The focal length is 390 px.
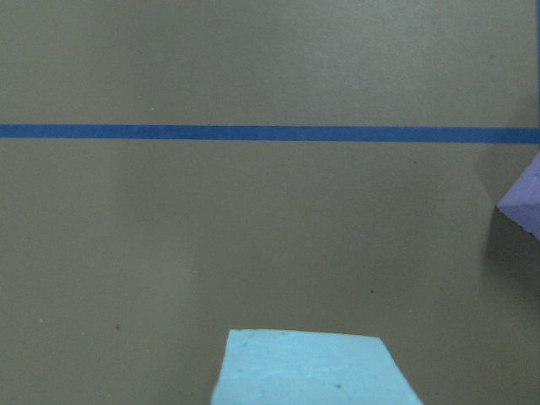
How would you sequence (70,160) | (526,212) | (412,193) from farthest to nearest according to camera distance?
(70,160), (412,193), (526,212)

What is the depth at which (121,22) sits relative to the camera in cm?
27.5

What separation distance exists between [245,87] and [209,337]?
0.170 meters

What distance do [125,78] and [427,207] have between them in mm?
223

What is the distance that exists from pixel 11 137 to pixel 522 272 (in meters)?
0.359

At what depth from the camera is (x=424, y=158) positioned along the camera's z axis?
25.3 centimetres

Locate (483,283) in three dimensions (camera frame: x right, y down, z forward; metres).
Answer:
(0.135, 0.053, 0.246)

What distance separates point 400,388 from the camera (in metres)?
0.139

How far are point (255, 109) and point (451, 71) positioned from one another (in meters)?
0.131

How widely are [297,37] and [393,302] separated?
0.613 ft

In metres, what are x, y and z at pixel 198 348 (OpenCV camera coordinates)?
(-0.048, 0.099, 0.260)

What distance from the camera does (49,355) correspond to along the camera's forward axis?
0.270 meters

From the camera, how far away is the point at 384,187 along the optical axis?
0.834 ft

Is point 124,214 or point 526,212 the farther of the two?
point 124,214

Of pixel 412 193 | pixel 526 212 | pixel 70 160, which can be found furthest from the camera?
pixel 70 160

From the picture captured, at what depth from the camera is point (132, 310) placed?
26.5 centimetres

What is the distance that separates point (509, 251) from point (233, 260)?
177 mm

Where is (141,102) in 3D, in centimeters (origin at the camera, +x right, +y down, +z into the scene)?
(-9.0, -6.9, 27.1)

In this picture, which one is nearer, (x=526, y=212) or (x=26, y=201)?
(x=526, y=212)

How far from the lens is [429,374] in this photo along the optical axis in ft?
0.810

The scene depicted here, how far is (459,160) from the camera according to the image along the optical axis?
0.251 metres

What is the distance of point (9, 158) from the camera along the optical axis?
278 millimetres
